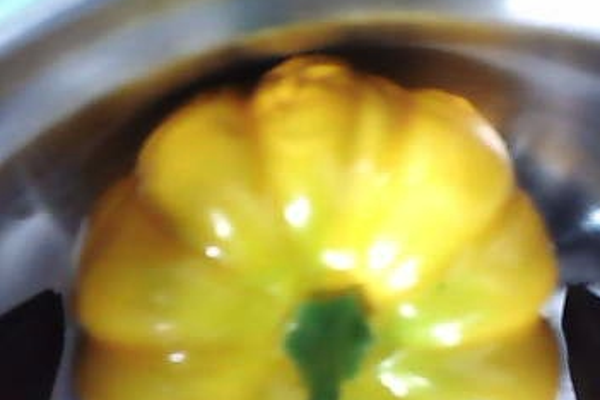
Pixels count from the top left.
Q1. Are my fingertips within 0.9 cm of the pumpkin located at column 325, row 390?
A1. no

